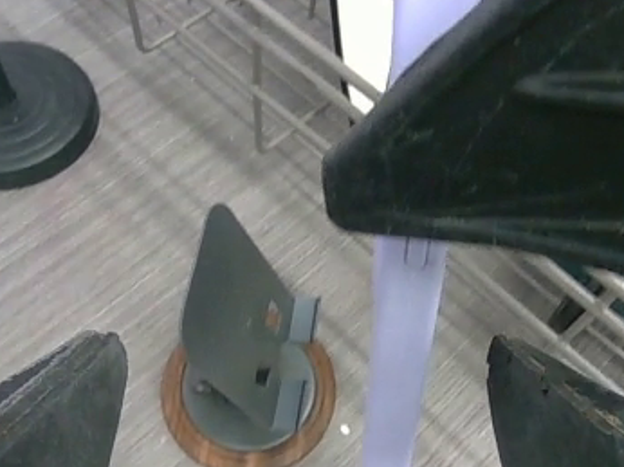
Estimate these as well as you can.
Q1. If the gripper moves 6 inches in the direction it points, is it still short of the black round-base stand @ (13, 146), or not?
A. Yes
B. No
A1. A. Yes

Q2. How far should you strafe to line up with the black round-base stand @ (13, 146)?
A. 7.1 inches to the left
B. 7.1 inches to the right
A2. A. 7.1 inches to the left

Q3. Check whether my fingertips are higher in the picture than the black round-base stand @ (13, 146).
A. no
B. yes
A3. A. no

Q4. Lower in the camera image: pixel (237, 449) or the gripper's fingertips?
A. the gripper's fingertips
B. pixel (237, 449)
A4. B. pixel (237, 449)

